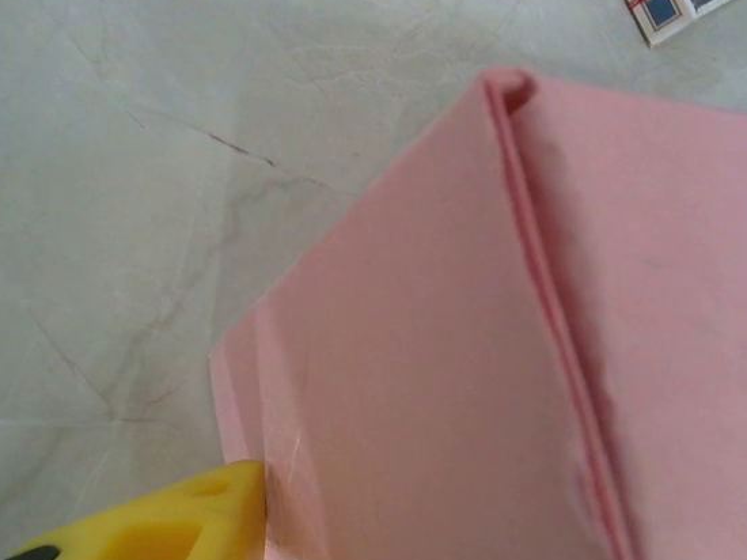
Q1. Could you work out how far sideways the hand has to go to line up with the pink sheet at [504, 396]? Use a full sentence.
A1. The left/right gap between the gripper fingers and the pink sheet measures 1.6 cm to the right.

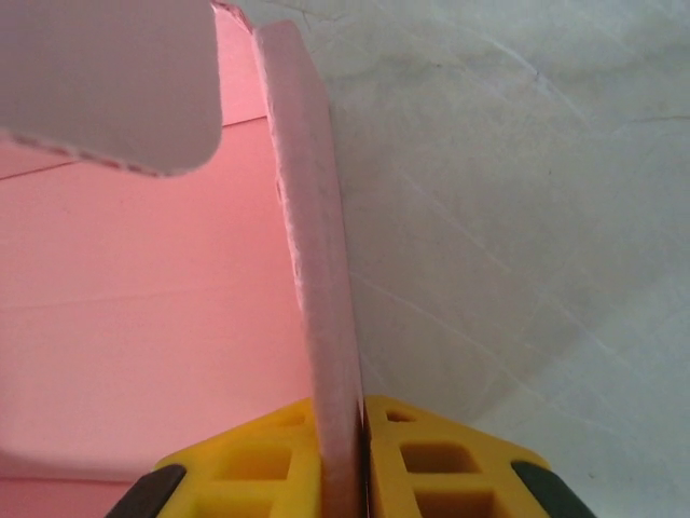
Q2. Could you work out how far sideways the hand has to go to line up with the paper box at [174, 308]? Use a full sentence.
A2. The left/right gap between the gripper fingers and the paper box measures 5.0 cm to the left.

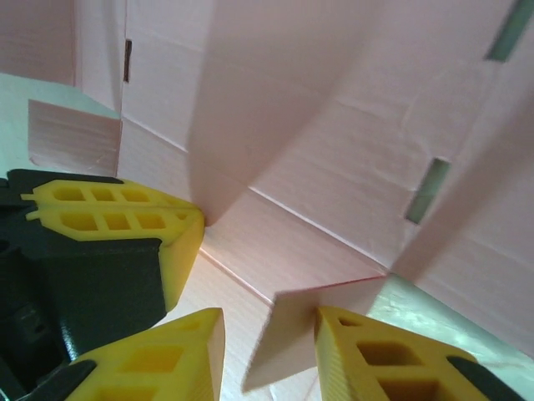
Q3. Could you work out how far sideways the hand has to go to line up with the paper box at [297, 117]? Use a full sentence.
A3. The left/right gap between the gripper fingers and the paper box measures 1.0 cm to the right.

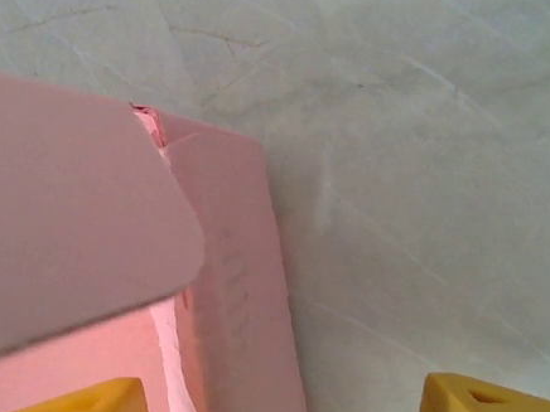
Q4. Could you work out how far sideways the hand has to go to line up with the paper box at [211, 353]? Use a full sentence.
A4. The left/right gap between the gripper fingers and the paper box measures 1.3 cm to the left.

